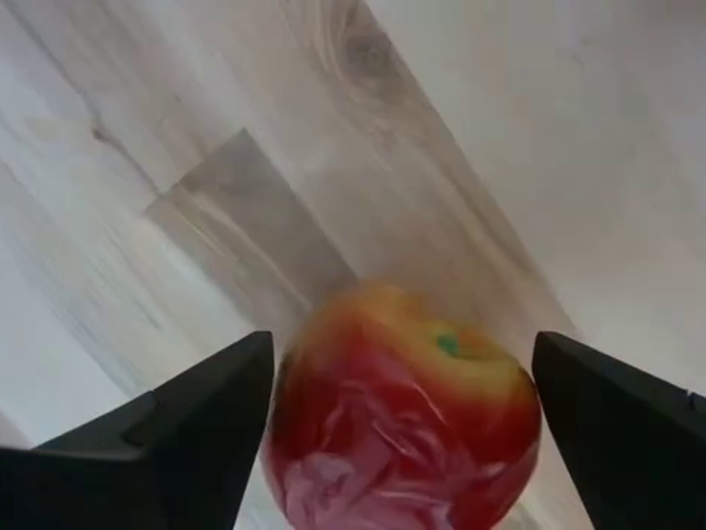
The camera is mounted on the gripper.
my fingertips and the apple at 403,404: how far apart? Roughly is fine. Reply in plain English. Answer: The apple at 403,404 sits 1 inch from the gripper's fingertips.
